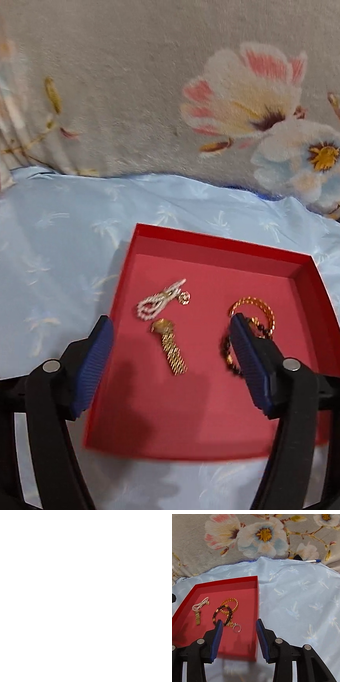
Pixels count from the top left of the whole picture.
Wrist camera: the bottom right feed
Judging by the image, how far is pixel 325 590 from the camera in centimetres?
28.9

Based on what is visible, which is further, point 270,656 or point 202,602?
point 202,602

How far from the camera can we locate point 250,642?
200 millimetres

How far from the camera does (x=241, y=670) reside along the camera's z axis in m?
0.15

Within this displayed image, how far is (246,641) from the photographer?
0.664 ft

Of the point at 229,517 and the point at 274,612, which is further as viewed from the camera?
the point at 229,517

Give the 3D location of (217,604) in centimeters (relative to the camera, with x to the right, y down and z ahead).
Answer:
(-12.3, 2.0, 30.3)

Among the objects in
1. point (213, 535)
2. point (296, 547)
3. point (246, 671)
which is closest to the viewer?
point (246, 671)

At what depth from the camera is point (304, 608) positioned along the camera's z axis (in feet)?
0.83

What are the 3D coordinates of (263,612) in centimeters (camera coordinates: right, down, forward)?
(2.0, 3.8, 25.9)

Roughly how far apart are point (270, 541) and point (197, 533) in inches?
12.72

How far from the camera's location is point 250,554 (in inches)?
16.97

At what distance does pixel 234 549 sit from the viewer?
0.41 meters

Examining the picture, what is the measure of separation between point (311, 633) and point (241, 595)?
0.777ft

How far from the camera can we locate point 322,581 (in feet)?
1.02

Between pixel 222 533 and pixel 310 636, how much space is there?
0.46 metres

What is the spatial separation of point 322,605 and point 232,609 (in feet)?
0.87
